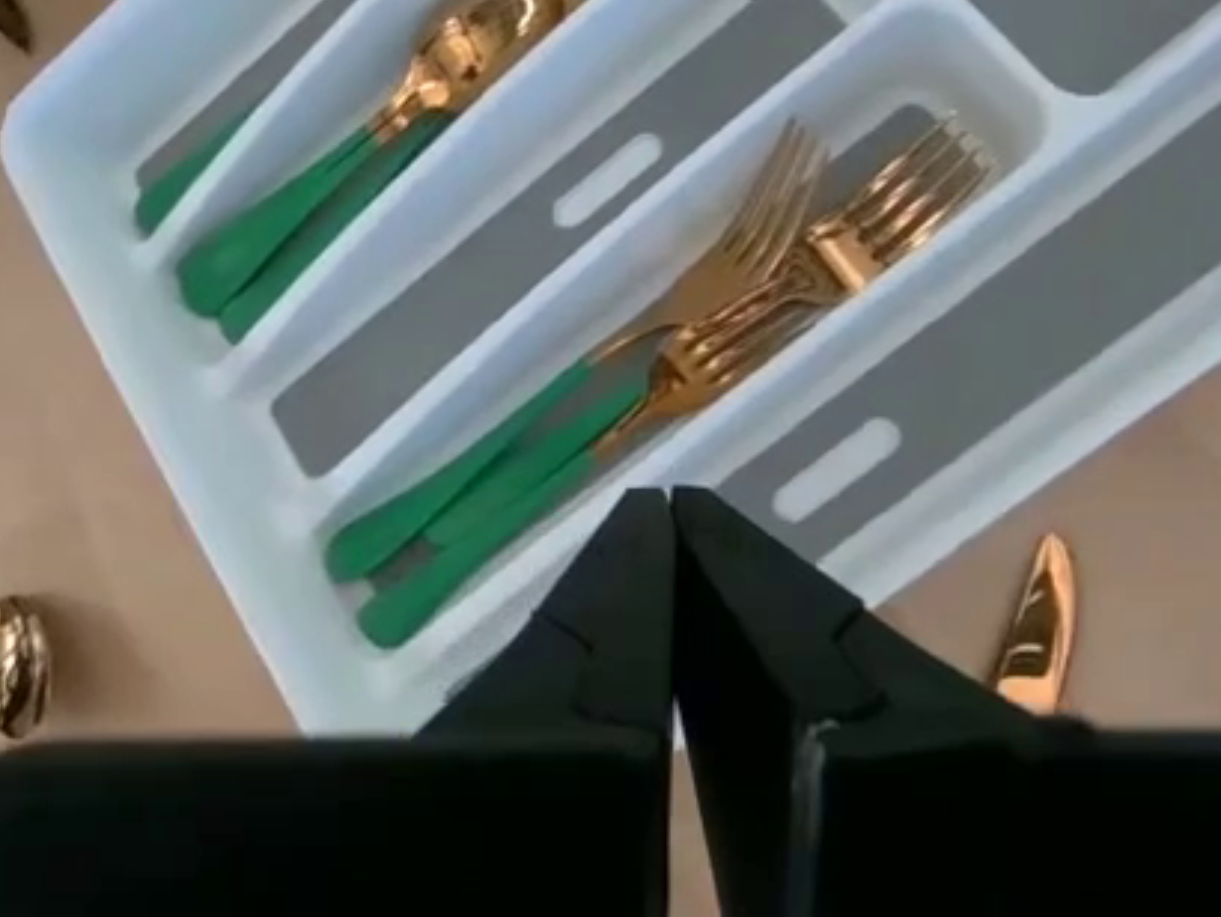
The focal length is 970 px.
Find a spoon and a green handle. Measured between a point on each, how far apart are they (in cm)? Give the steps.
Spoon: at (4, 623), depth ≈ 35.8 cm
Green handle: at (409, 602), depth ≈ 31.5 cm
Difference in the image plane ≈ 15.9 cm
Depth difference = 35.8 − 31.5 = 4.3 cm
Distance = √(difference in the image plane² + depth difference²) = √(15.9² + 4.3²) = 16.5 cm
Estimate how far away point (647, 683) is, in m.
0.06
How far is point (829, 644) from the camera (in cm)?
6.9
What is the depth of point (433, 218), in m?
0.33
